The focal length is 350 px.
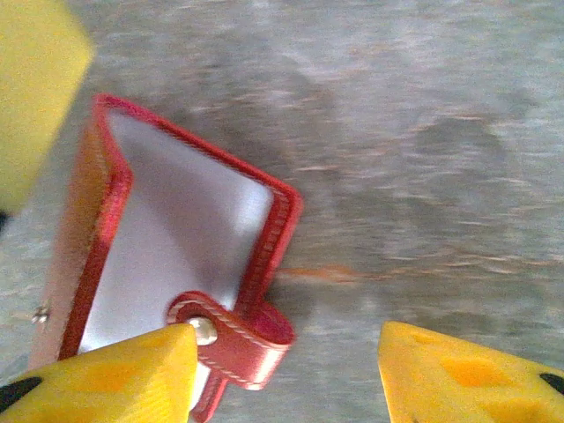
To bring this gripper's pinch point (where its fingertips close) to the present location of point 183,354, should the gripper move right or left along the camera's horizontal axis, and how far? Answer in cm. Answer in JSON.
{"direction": "left", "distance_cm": 2.5}

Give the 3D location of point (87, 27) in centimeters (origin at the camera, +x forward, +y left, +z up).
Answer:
(12.4, 7.2, 6.6)

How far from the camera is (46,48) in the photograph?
52 mm

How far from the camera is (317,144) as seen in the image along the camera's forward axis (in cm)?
9.8

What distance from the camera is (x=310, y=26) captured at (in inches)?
3.62

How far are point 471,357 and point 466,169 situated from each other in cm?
4.3

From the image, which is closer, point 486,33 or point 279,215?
point 486,33

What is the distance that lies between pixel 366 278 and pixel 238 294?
4.2cm

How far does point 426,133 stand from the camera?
0.09 meters

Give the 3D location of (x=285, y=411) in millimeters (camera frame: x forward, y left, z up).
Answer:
(122, 0, -73)

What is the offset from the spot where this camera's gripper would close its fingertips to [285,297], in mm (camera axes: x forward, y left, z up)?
(19, 1, 6)

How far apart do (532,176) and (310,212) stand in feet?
0.18

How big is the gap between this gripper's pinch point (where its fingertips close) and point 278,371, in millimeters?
35

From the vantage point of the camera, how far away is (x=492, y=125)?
3.14 inches

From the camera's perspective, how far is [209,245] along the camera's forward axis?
0.11 meters

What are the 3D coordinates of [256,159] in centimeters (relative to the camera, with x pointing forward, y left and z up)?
(10.6, 0.9, 1.5)

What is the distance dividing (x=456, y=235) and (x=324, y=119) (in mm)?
46

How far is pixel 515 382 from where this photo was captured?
0.201ft

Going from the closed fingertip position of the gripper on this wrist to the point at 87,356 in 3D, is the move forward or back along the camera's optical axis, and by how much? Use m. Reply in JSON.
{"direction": "back", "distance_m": 0.021}

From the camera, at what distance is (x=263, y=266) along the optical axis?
109mm

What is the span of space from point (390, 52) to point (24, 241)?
0.605 ft

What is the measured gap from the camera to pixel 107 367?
0.07m

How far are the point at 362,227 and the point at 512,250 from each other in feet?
0.12

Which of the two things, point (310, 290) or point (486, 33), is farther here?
point (310, 290)
